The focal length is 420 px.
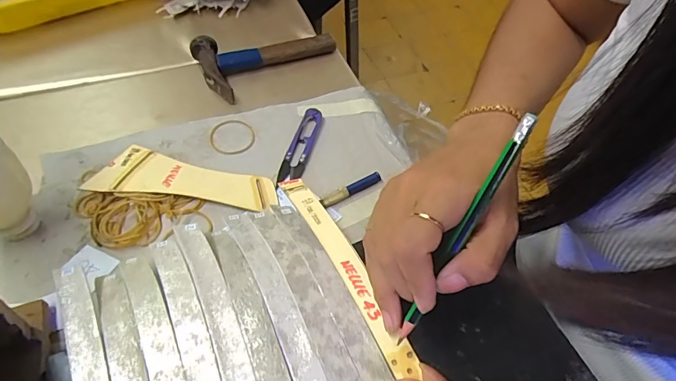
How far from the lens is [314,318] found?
0.27m

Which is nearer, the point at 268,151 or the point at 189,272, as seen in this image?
the point at 189,272

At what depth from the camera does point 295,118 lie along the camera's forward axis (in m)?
0.44

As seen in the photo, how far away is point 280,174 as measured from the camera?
393 mm

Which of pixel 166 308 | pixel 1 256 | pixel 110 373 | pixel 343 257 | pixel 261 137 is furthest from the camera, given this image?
pixel 261 137

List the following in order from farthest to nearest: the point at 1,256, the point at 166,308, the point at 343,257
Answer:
1. the point at 1,256
2. the point at 343,257
3. the point at 166,308

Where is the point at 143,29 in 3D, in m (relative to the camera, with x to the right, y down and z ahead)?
(-0.241, -0.200, 0.519)

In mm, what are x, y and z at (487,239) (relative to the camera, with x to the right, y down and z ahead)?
(82, 27, 230)

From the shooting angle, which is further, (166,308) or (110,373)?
(166,308)

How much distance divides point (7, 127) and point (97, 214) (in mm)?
152

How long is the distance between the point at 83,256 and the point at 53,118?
170 mm

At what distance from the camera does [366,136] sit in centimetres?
42.6

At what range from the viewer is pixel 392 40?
5.761 ft

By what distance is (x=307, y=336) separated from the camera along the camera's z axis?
10.27 inches

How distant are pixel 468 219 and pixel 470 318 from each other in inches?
3.33

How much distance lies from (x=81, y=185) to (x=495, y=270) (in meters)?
0.33

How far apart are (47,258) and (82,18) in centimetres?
33.5

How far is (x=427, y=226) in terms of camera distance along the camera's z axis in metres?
0.21

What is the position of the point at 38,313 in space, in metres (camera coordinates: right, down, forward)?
(-0.206, 0.085, 0.288)

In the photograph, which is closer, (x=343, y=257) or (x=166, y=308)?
(x=166, y=308)

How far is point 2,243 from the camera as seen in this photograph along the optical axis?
328 millimetres

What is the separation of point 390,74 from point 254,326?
1509 millimetres

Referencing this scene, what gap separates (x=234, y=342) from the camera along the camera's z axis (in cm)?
25.5
